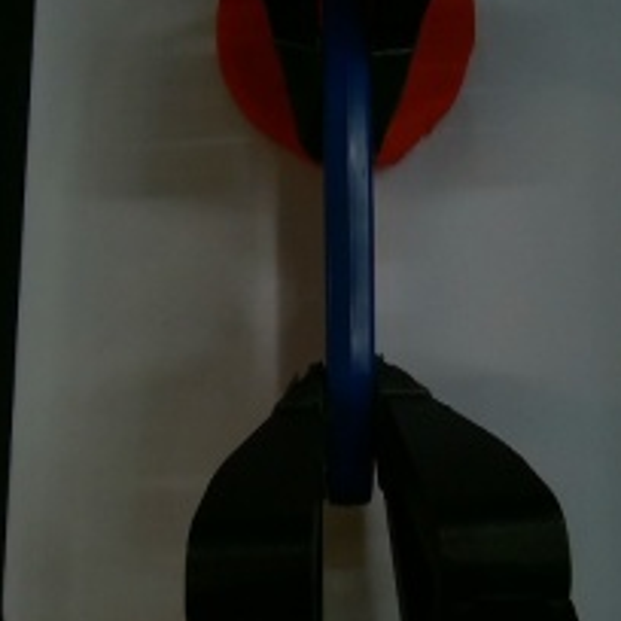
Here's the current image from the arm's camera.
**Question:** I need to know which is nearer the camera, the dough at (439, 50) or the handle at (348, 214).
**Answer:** The handle sits closer.

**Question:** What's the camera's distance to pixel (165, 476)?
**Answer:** 16.3 cm or so.

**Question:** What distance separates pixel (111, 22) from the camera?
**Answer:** Somewhere near 19.3 cm.

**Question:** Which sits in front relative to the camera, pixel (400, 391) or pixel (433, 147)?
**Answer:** Pixel (400, 391) is closer.

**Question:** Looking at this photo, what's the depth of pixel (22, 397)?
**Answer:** Around 17.2 cm.

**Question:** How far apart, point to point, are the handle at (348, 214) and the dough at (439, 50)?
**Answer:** 7.6 cm or so.

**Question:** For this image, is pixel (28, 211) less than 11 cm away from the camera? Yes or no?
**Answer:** No.

